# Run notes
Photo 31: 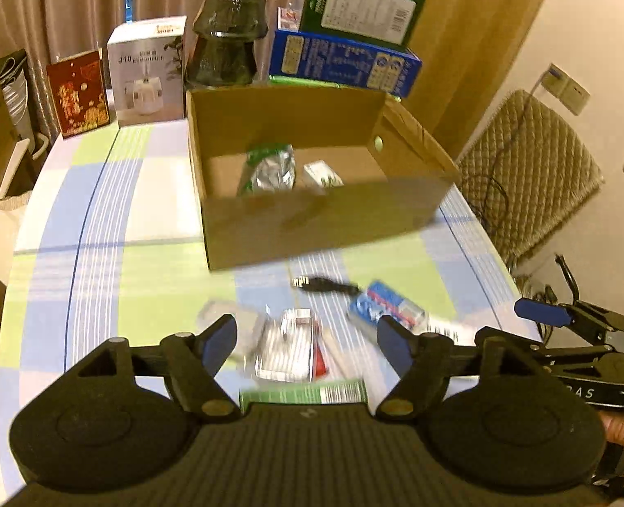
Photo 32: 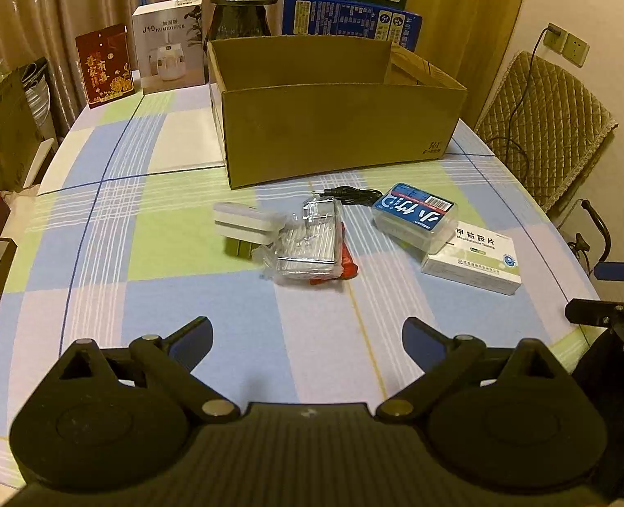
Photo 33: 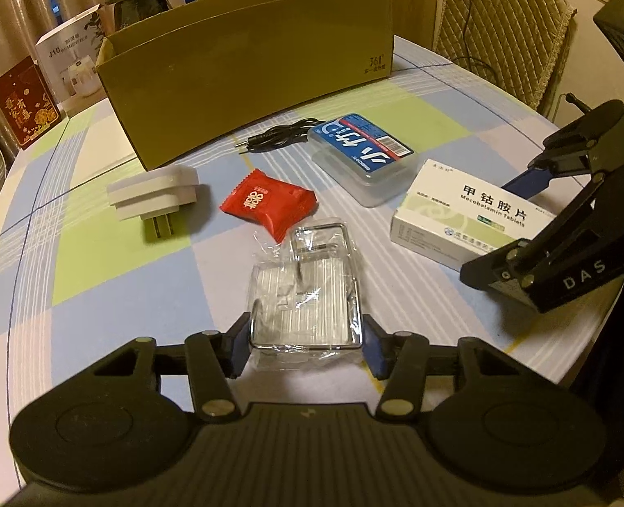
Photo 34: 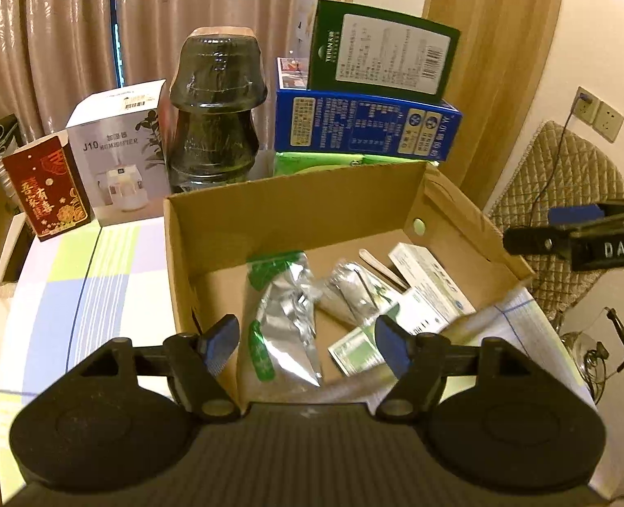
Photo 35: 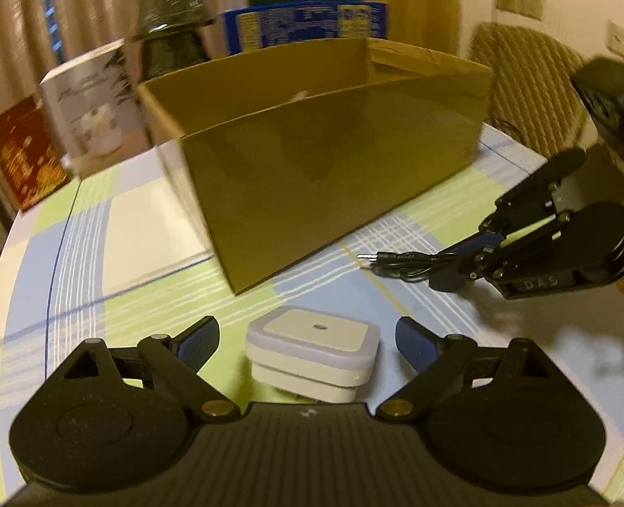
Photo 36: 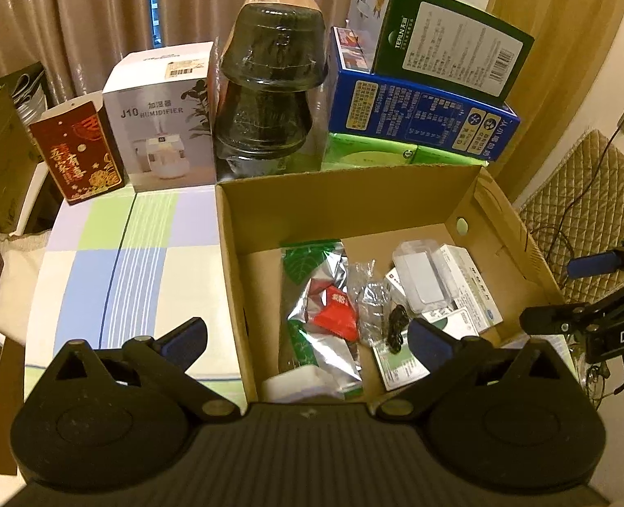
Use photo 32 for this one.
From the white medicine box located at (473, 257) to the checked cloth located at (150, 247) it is 34.7 centimetres.
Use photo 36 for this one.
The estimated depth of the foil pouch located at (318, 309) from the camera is 27.9 centimetres.
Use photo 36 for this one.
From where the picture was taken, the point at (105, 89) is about 23.5 centimetres away.
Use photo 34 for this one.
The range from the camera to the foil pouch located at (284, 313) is 28.2 centimetres.
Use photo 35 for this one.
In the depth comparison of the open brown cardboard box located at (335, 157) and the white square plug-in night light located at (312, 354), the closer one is the white square plug-in night light.
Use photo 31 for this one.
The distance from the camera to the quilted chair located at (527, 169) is 70.3 centimetres.
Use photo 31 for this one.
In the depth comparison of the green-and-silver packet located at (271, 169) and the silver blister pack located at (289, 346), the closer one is the silver blister pack.
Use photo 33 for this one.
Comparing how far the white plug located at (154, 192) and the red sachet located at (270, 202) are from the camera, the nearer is the white plug.
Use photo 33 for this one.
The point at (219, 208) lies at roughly 23.0 centimetres from the camera.
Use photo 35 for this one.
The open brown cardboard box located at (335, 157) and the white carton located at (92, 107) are 35.8 centimetres apart.
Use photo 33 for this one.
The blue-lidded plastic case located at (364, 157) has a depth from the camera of 21.2 centimetres.
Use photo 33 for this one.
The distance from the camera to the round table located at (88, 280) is 19.8 centimetres.
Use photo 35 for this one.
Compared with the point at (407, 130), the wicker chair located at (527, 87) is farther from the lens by 36.3 centimetres.
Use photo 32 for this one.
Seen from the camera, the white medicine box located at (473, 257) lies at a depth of 29.8 centimetres.
